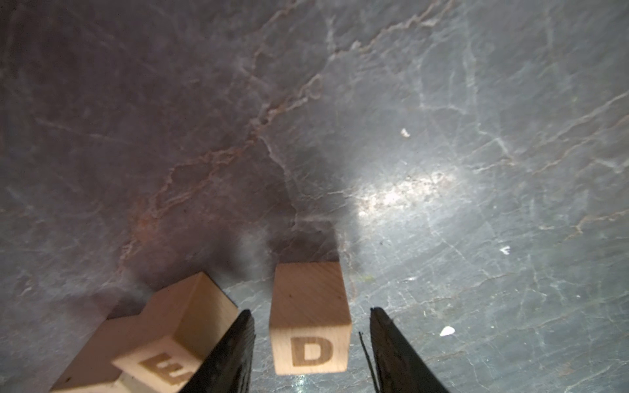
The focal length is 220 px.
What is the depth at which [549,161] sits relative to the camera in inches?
3.40

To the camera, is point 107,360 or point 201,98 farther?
point 107,360

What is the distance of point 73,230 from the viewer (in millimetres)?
90

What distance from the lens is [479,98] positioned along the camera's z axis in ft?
0.246

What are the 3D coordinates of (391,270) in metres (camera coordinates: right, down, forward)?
(0.039, 0.034, 0.108)

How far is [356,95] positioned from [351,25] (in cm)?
1.8

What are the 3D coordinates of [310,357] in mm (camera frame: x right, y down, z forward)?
(-1, 58, 85)

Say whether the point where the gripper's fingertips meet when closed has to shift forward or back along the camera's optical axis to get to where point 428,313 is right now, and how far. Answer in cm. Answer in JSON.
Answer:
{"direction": "forward", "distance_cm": 2.9}

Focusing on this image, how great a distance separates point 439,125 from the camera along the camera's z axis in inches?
3.08

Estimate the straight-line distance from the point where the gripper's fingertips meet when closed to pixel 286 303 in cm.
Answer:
1.8

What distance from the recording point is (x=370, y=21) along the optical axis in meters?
0.064

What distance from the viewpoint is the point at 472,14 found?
65 millimetres

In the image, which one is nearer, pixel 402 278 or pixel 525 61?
pixel 525 61

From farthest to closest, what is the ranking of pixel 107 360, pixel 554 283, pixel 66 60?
pixel 554 283
pixel 107 360
pixel 66 60

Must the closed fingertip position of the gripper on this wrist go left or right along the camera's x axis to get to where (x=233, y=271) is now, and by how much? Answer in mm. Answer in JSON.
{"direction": "left", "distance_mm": 37}

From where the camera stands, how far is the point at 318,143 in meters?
0.079

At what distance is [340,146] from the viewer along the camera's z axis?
0.080 meters

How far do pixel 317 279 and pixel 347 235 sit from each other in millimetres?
22

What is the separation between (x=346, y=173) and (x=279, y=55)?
0.142 ft

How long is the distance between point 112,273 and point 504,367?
24.7 centimetres

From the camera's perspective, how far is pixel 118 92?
0.228ft

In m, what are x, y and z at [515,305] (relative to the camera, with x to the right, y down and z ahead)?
(0.115, 0.059, 0.125)

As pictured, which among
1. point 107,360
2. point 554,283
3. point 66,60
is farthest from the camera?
point 554,283

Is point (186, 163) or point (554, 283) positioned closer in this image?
point (186, 163)

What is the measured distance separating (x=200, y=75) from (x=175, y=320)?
3.27 inches

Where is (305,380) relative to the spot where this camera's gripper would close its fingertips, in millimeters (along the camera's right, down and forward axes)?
(-5, 67, 54)

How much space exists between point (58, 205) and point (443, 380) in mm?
239
